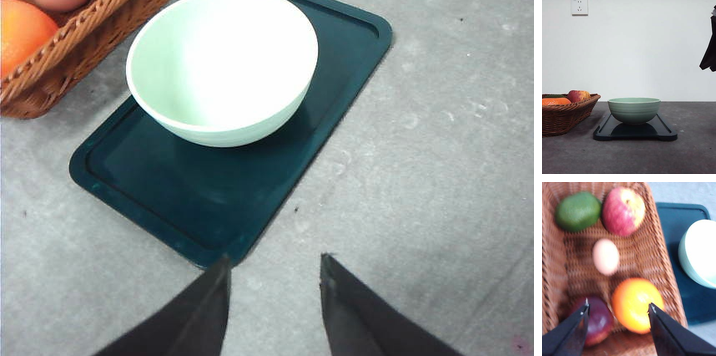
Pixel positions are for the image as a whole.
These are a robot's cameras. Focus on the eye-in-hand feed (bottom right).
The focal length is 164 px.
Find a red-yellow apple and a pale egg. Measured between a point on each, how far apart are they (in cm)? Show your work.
Red-yellow apple: at (623, 211), depth ≈ 25.6 cm
Pale egg: at (606, 257), depth ≈ 25.8 cm
Difference in the image plane ≈ 7.6 cm
Depth difference = 25.8 − 25.6 = 0.2 cm
Distance = √(difference in the image plane² + depth difference²) = √(7.6² + 0.2²) = 7.6 cm
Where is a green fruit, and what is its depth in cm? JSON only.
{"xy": [577, 211], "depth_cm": 24.9}
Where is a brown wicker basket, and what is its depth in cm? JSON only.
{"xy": [548, 254], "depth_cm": 22.1}
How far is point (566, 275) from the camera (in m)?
0.266
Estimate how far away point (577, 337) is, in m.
0.097
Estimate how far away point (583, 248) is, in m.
0.291
